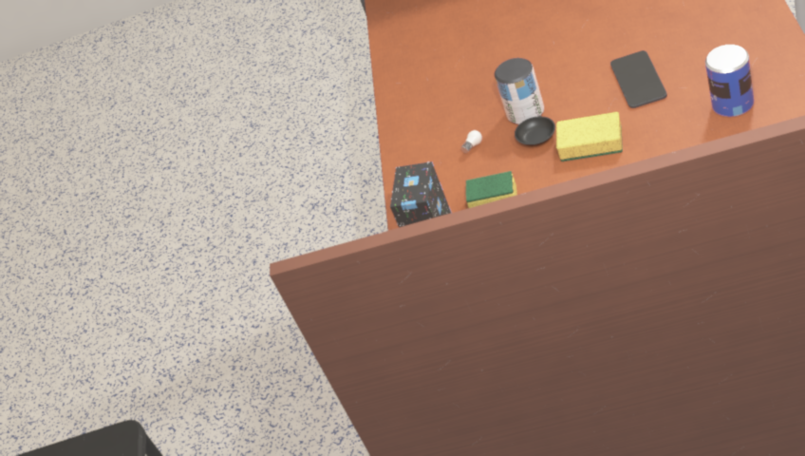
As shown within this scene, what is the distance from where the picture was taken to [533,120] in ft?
7.41

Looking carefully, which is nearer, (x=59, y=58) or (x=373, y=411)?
(x=373, y=411)

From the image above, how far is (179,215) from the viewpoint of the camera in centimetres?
375.6

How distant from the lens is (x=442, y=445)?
5.248 feet

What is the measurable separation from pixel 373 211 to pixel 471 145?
4.125ft

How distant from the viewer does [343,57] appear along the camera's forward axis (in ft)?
13.44

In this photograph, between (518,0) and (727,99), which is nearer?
(727,99)

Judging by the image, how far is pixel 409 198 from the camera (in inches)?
77.63

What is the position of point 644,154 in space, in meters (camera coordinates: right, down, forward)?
(0.432, -0.132, 2.128)

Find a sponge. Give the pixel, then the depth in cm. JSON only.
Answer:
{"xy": [490, 188], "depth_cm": 212.6}

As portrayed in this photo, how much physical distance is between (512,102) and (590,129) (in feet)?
0.56

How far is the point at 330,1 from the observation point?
4.37 m

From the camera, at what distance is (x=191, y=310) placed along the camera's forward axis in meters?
3.43

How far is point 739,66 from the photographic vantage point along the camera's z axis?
6.730 feet

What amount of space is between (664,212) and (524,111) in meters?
0.94

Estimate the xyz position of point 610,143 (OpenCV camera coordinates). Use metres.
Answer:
(0.374, -0.151, 2.134)

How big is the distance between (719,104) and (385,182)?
24.89 inches

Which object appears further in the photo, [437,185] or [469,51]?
[469,51]
